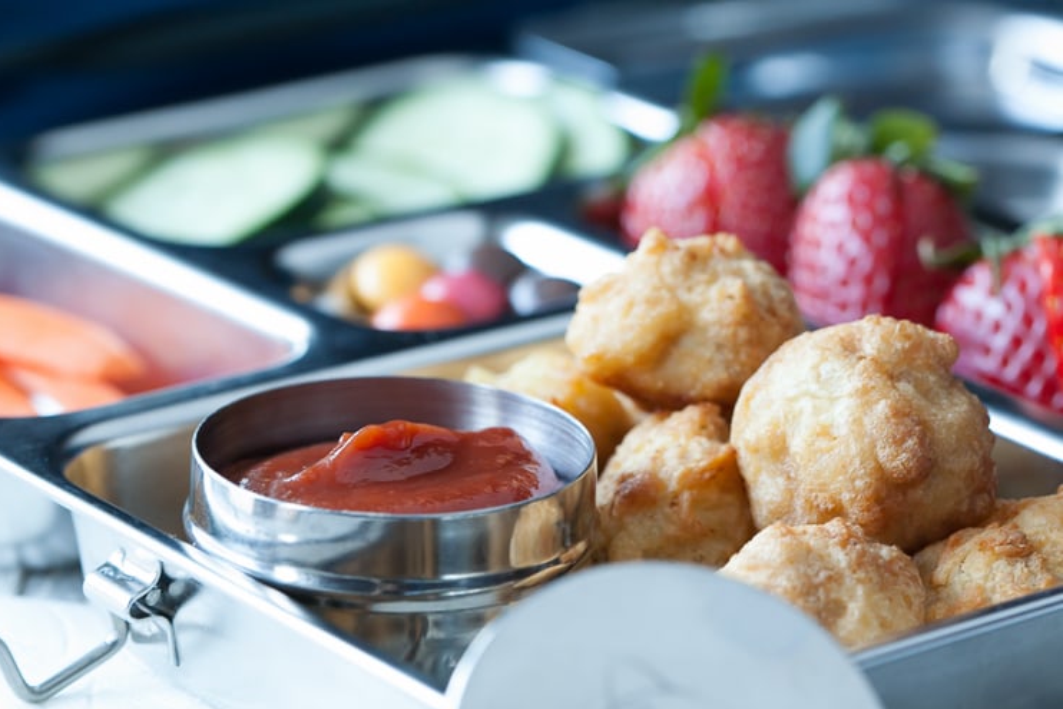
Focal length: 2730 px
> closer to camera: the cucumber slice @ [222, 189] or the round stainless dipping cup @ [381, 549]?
round stainless dipping cup
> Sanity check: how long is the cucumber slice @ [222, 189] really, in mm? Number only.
55
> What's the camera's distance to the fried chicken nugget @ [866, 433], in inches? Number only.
17
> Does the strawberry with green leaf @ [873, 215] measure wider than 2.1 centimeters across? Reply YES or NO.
YES
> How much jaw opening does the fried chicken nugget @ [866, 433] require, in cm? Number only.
4
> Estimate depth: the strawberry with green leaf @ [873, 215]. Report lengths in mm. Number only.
551
